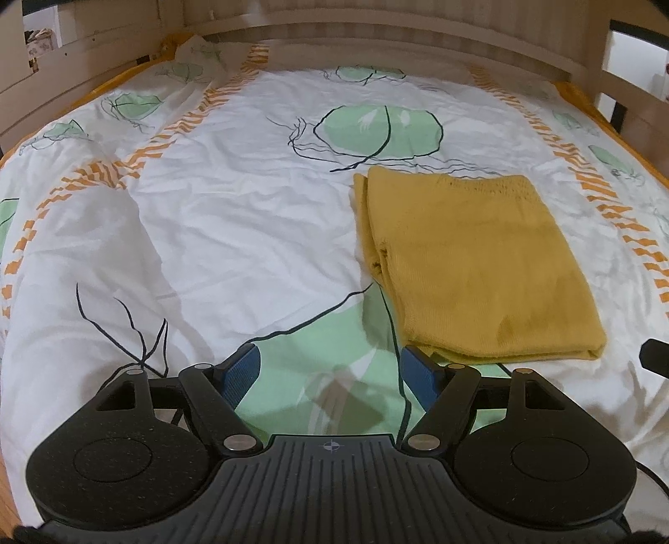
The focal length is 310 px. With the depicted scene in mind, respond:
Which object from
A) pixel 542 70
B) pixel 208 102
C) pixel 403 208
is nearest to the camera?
pixel 403 208

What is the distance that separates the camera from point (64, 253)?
0.575 feet

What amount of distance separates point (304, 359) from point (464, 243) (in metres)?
0.166

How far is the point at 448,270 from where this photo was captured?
226 mm

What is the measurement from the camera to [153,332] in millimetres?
188

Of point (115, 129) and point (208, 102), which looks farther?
point (208, 102)

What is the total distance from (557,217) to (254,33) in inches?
49.00

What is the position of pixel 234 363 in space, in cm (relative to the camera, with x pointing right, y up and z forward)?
(-3.5, -3.0, 10.6)

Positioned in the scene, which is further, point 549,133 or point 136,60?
point 136,60

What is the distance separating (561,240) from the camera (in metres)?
0.248

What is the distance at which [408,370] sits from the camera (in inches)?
4.80

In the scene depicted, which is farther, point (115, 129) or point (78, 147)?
point (115, 129)

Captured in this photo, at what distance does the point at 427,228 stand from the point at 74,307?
0.921 ft

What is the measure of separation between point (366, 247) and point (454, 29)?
114.9cm

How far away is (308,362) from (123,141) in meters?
0.590

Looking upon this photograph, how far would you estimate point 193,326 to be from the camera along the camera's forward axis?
0.654ft

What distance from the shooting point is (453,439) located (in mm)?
63

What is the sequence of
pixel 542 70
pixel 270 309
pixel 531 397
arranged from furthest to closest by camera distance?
pixel 542 70 > pixel 270 309 > pixel 531 397

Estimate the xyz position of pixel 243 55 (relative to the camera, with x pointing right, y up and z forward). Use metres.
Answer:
(-0.306, 0.799, 0.862)

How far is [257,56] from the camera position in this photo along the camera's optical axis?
34.10 inches

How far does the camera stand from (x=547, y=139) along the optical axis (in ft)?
1.521

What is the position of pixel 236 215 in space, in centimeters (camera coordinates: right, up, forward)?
(-9.0, 6.3, 28.8)
